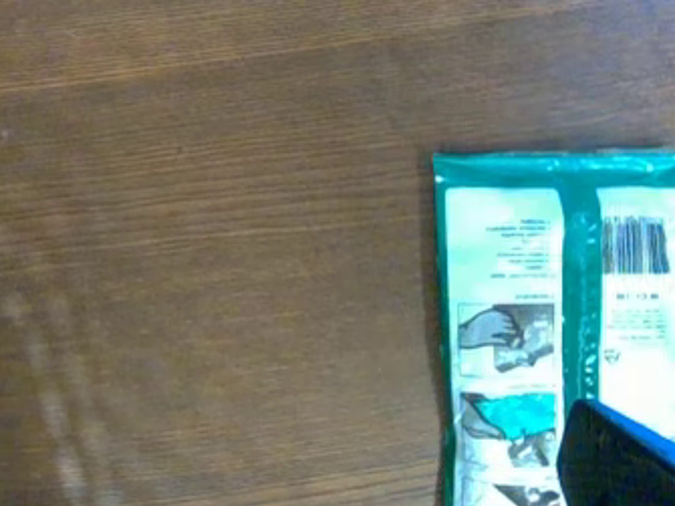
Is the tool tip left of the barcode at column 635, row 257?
yep
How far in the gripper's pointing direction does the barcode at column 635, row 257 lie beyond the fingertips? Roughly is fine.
~23 centimeters
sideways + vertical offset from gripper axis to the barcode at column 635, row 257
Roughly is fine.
21 centimeters to the right and 10 centimeters down
